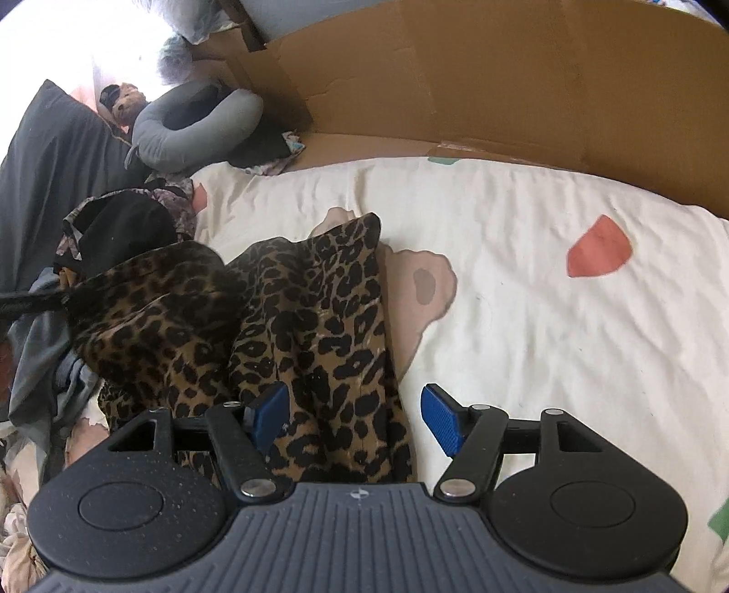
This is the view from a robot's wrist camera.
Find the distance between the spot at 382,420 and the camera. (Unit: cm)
21.0 centimeters
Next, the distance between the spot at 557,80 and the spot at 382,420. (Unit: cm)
34.7 centimeters
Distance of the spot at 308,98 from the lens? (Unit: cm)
53.4 centimeters
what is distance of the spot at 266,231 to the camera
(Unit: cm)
41.9 centimeters
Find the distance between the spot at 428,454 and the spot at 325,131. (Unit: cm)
59.0 centimeters
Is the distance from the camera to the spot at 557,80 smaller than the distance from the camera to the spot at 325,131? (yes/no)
Yes
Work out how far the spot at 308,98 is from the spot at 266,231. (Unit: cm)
31.3 centimeters
